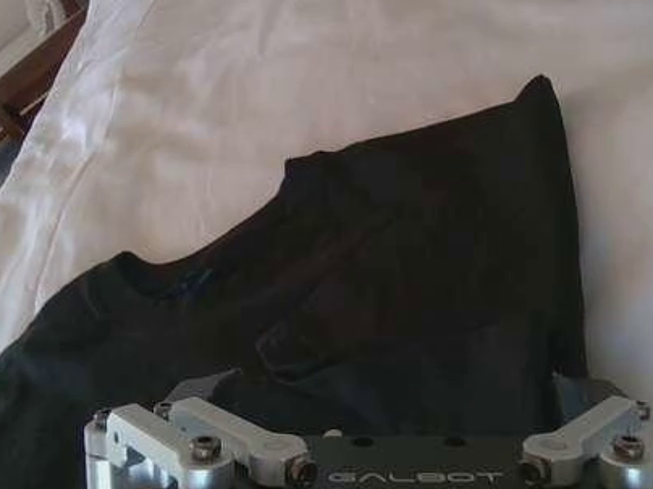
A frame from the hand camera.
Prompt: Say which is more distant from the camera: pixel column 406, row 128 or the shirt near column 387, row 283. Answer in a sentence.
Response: Of pixel column 406, row 128 and the shirt near column 387, row 283, the camera is farther from pixel column 406, row 128.

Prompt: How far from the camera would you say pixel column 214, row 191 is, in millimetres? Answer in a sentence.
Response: Seen from the camera, pixel column 214, row 191 lies at a depth of 479 mm.

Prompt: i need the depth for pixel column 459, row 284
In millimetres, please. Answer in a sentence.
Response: Along the camera's viewing axis, pixel column 459, row 284 is 285 mm out.

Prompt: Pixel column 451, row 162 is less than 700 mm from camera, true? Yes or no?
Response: Yes

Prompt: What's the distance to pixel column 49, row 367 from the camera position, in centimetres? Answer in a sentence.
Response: From the lens, pixel column 49, row 367 is about 44 cm away.

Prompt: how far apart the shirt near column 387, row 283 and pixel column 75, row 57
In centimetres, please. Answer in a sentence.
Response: From the shirt near column 387, row 283 to pixel column 75, row 57 it is 98 cm.

